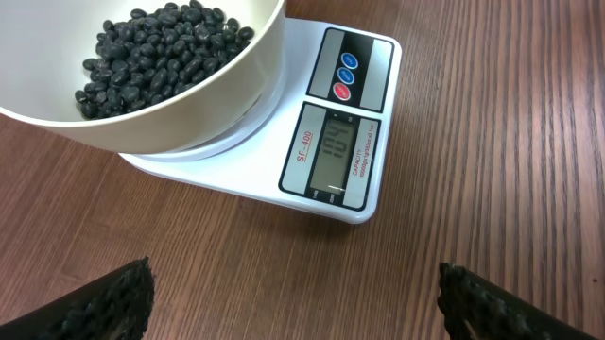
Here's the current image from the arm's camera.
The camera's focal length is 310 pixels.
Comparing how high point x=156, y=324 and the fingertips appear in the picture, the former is lower.
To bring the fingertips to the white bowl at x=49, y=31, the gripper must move 15.9 cm left, 6.7 cm up and 13.9 cm forward.
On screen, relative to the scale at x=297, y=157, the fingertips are lower.
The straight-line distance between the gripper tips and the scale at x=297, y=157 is 11.3 cm.
